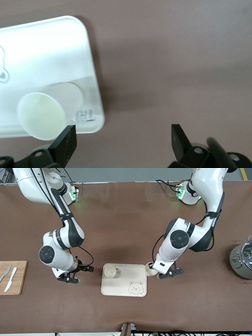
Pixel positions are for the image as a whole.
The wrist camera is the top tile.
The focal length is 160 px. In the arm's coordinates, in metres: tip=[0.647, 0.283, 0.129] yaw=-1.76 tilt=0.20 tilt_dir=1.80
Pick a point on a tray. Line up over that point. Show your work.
Tray: pixel (45, 51)
Where the gripper would land: (140, 87)
Offset right in the image ≈ -0.175 m
Offset up in the image ≈ 0.066 m
Image right, in the arm's axes = (cos(yaw), sin(yaw)) = (cos(-1.76), sin(-1.76)) = (-0.188, -0.982)
Image up, in the arm's axes = (-sin(yaw), cos(yaw)) = (0.982, -0.188)
Move = offset right · image right + offset up · image up = -0.175 · (-0.188, -0.982) + 0.066 · (0.982, -0.188) = (0.098, 0.159) m
Goal = tip + move = (0.647, 0.283) + (0.098, 0.159) = (0.745, 0.442) m
Length of the move = √(0.098² + 0.159²) = 0.187 m
Lined up before the move (within 0.02 m)? 0.187 ≥ 0.02, so no
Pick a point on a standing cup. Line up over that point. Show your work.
Standing cup: pixel (41, 114)
Where the gripper would land: (140, 87)
Offset right in the image ≈ -0.140 m
Offset up in the image ≈ -0.023 m
Image right, in the arm's axes = (cos(yaw), sin(yaw)) = (cos(-1.76), sin(-1.76)) = (-0.188, -0.982)
Image up, in the arm's axes = (-sin(yaw), cos(yaw)) = (0.982, -0.188)
Move = offset right · image right + offset up · image up = -0.140 · (-0.188, -0.982) + (-0.023) · (0.982, -0.188) = (0.004, 0.142) m
Goal = tip + move = (0.647, 0.283) + (0.004, 0.142) = (0.651, 0.425) m
Length of the move = √(0.004² + 0.142²) = 0.142 m
Lined up before the move (within 0.02 m)? 0.142 ≥ 0.02, so no
